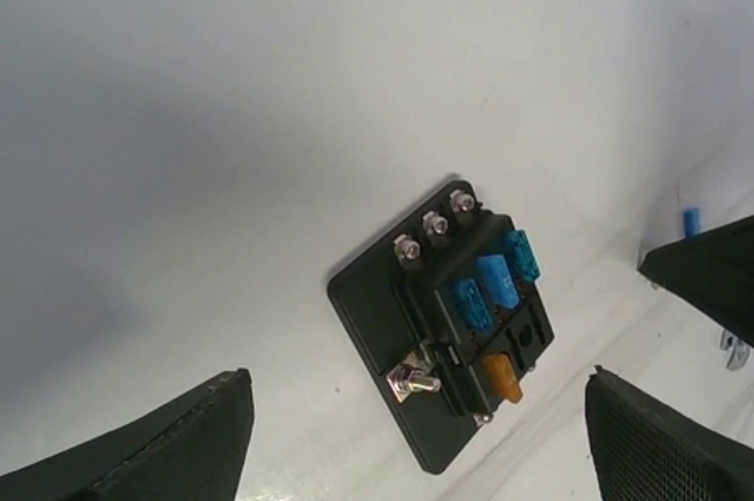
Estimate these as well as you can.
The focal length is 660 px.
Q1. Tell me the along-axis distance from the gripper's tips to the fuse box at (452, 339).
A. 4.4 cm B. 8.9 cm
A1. A. 4.4 cm

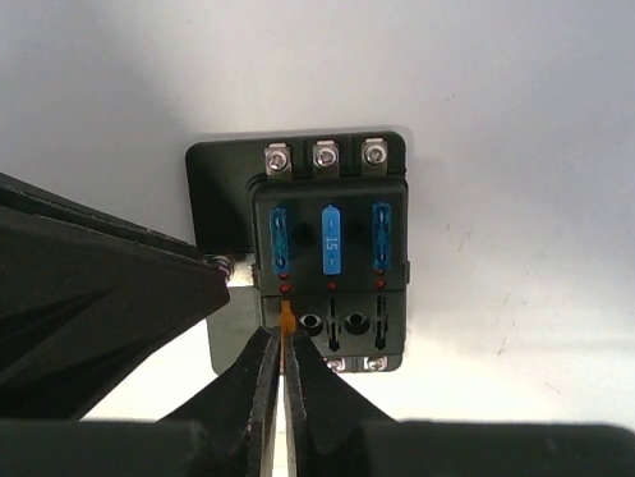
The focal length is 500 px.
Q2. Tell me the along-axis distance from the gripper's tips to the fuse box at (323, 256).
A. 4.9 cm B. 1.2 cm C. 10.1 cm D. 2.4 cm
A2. D. 2.4 cm

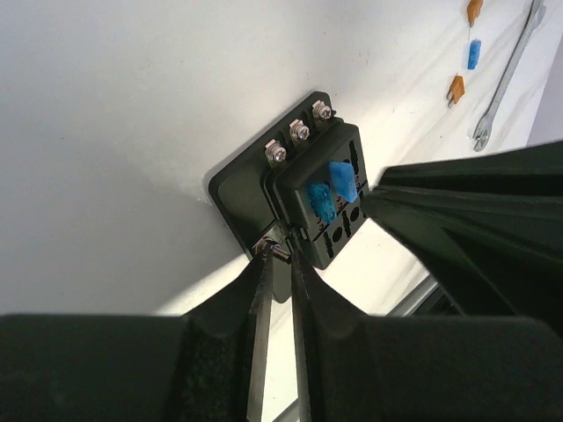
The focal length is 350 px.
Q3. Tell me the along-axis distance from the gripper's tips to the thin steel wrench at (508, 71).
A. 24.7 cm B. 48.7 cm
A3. A. 24.7 cm

